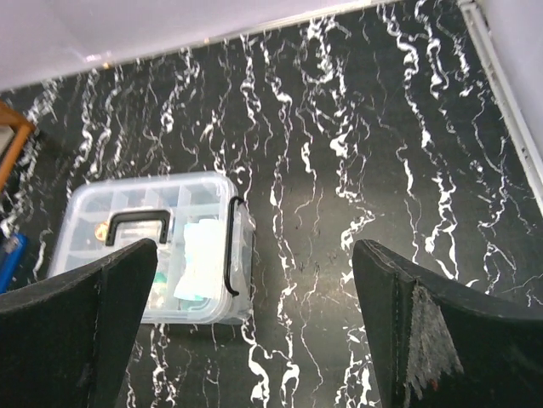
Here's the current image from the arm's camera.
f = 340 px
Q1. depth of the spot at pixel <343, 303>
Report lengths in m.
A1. That's 0.43 metres.

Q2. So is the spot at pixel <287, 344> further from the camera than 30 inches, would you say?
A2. No.

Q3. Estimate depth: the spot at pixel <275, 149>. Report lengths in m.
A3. 0.54 metres.

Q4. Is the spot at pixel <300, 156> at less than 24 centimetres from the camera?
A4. No.

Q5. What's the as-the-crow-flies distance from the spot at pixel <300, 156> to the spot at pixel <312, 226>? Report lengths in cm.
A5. Somewhere around 12 centimetres.

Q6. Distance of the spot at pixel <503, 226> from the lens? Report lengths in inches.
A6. Roughly 17 inches from the viewpoint.

